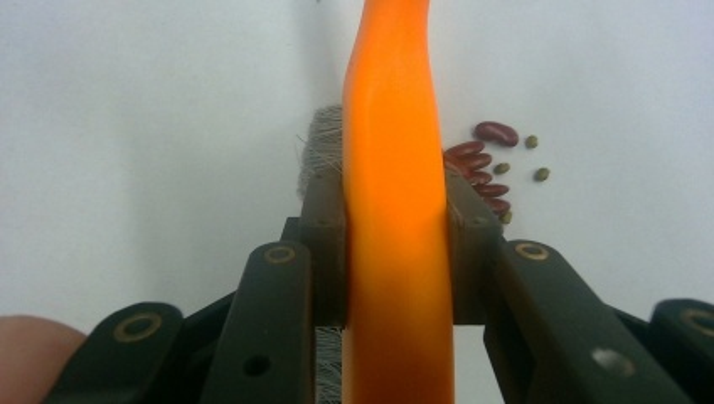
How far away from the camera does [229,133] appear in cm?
14.9

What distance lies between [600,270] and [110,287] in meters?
0.190

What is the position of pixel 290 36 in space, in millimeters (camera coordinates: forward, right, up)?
(157, -28, 71)

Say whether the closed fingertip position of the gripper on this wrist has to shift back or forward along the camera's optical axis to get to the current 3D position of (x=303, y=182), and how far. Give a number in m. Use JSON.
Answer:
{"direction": "forward", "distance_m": 0.033}

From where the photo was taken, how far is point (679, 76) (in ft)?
0.527

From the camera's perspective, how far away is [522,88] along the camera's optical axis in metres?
0.157

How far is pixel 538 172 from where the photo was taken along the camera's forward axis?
150 mm

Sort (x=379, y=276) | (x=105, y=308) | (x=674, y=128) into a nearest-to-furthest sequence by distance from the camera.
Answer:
(x=379, y=276) < (x=105, y=308) < (x=674, y=128)

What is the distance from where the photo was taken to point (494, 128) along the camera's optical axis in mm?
150

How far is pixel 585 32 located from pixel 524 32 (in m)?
0.028

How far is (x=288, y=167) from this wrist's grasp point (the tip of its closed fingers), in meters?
0.054

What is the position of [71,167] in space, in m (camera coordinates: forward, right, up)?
(0.144, -0.113, 0.014)

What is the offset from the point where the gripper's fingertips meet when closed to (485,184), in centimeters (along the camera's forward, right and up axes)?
(3.6, 4.4, 1.4)

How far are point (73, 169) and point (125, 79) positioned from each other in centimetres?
4.2

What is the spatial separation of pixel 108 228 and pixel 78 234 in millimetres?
11

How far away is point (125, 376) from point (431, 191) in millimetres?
62

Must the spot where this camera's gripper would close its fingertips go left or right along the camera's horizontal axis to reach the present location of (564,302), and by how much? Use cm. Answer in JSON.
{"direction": "right", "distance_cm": 2.4}

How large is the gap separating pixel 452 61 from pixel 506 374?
13.0 centimetres

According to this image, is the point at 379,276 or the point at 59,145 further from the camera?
the point at 59,145

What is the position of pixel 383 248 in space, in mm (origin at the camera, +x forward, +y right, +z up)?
(76, 6, -10)

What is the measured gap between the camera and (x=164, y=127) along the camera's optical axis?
14.8 centimetres

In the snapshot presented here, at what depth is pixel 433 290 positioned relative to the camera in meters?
0.076

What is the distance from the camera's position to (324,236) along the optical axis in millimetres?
75

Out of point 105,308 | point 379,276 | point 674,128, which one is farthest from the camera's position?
point 674,128

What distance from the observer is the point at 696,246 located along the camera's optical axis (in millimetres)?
148

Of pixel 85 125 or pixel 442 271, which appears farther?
pixel 85 125
